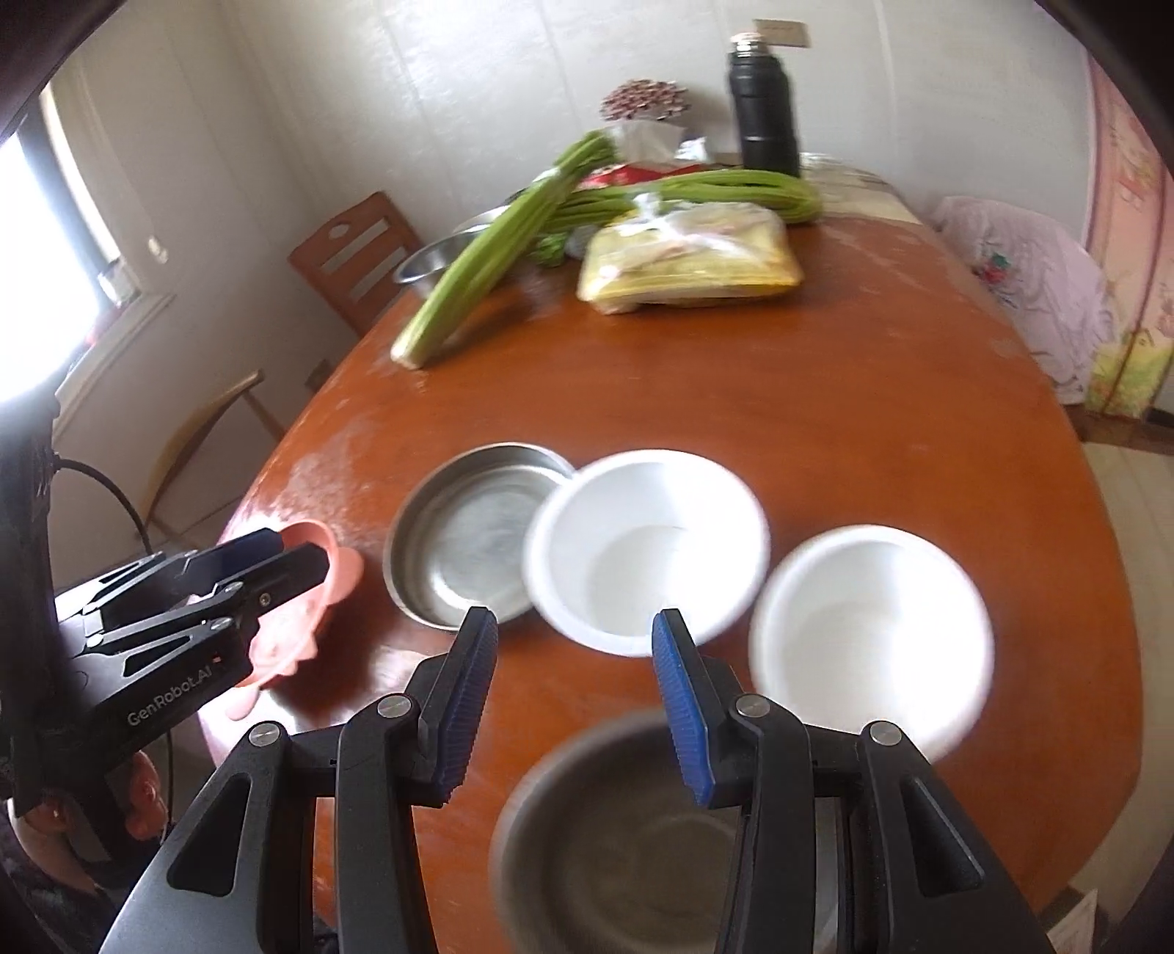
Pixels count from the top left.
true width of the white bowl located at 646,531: 11 centimetres
